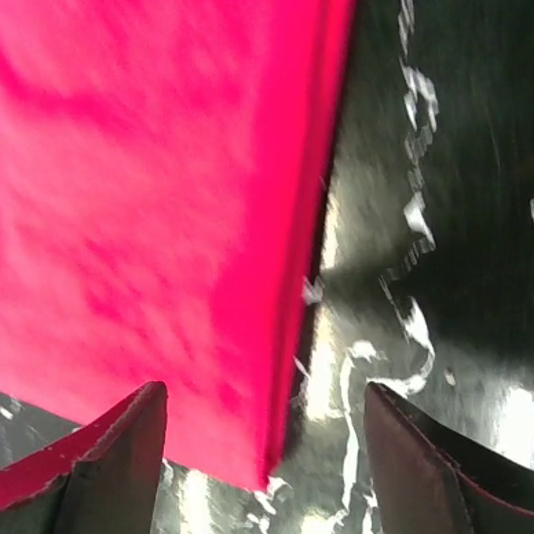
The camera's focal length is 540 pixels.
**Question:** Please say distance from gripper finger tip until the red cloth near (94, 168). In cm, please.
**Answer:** 10.0 cm

